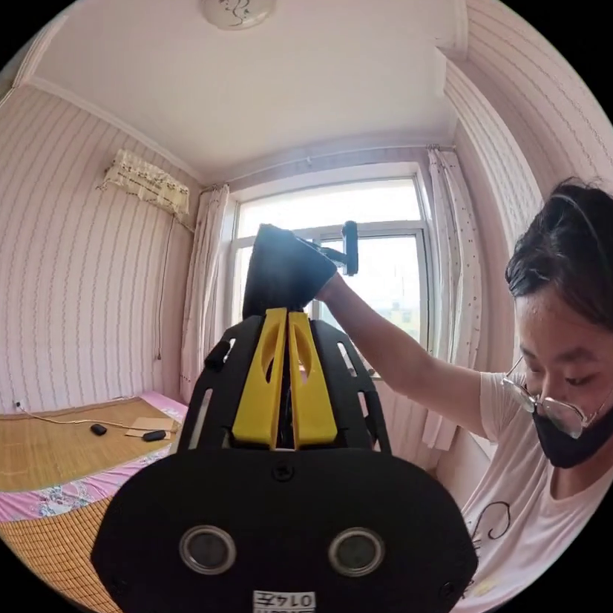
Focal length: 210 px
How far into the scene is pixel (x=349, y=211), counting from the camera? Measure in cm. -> 193.9
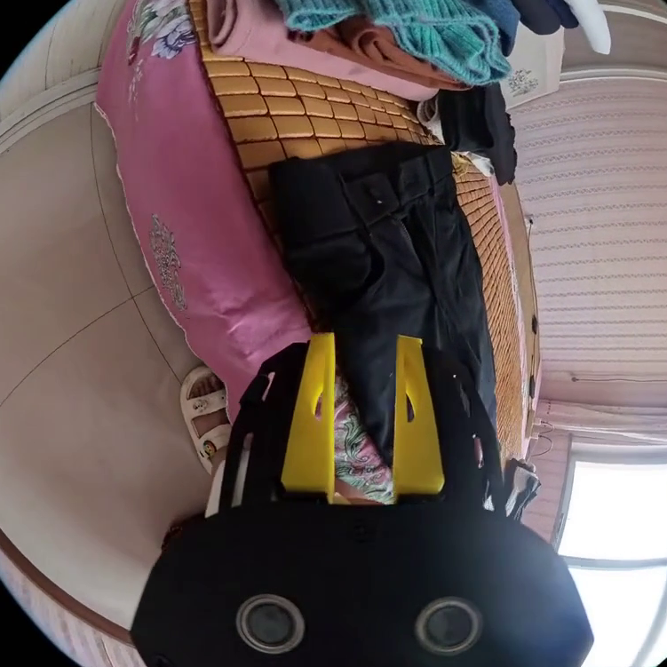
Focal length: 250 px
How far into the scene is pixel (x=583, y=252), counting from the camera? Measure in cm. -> 122.1
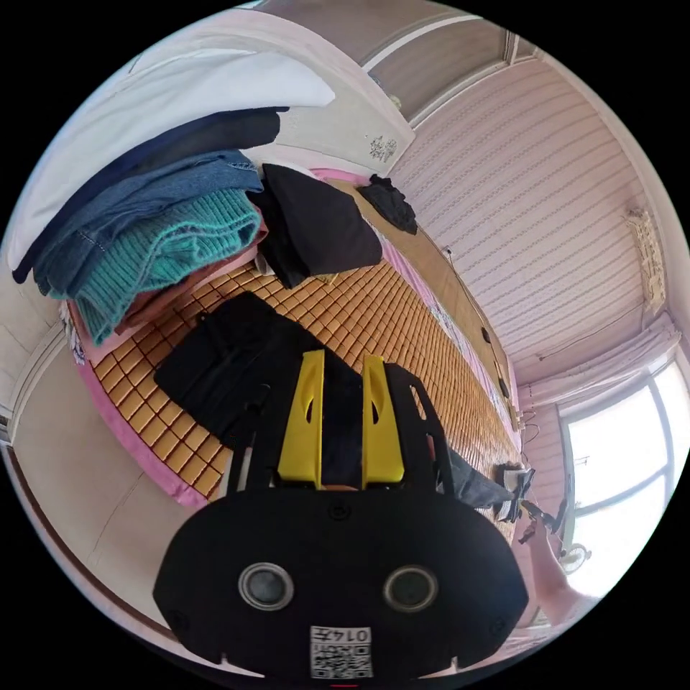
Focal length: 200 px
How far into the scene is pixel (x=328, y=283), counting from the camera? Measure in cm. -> 50.6
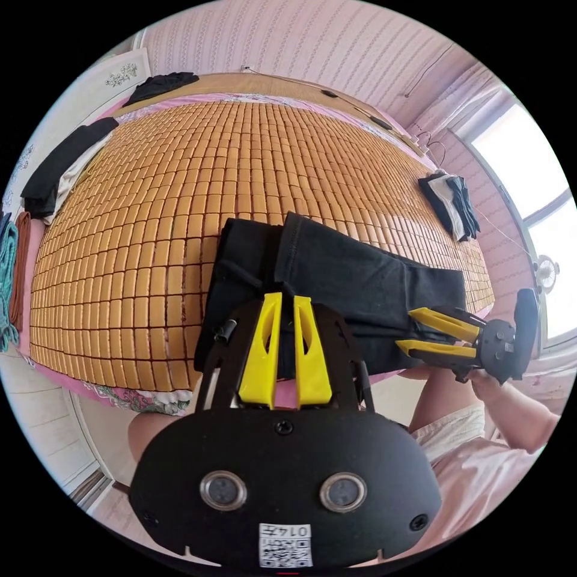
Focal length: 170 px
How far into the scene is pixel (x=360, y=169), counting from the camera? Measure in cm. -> 39.1
